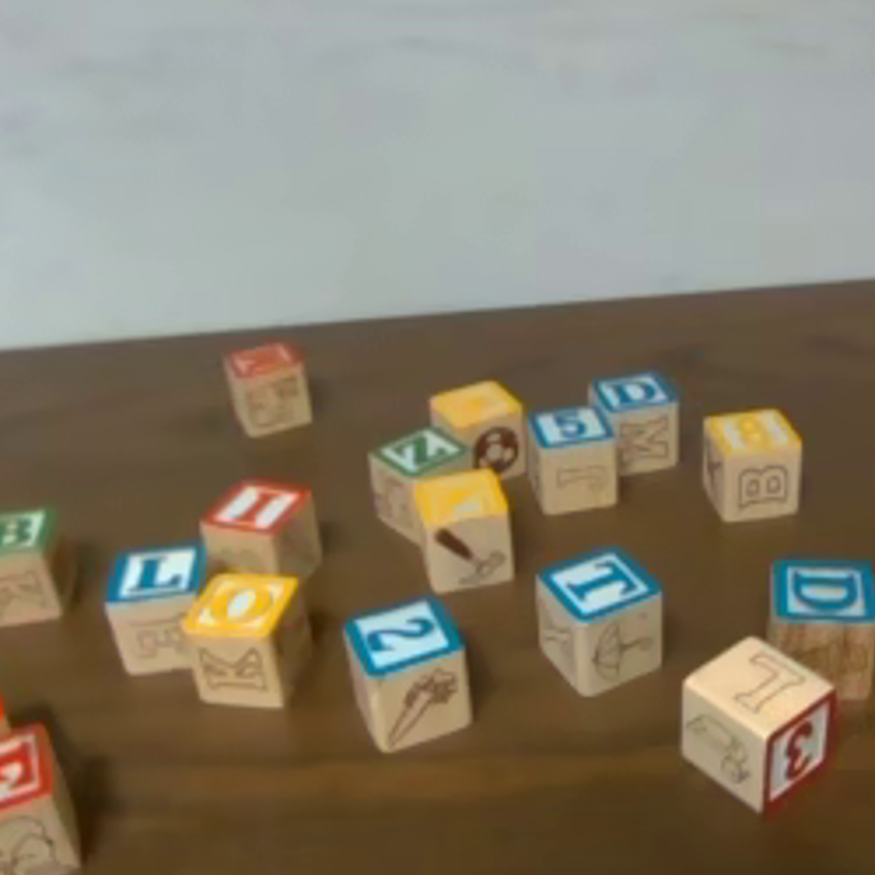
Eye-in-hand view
[request] What horizontal direction, left or right, takes the blue-faced cube @ (593, 593) to the yellow block @ (243, 600) in this picture?
[reply] Left
[request] Is a gripper opening of 7.3 centimetres too small to fit around the blue-faced cube @ (593, 593)? True or false?
[reply] False
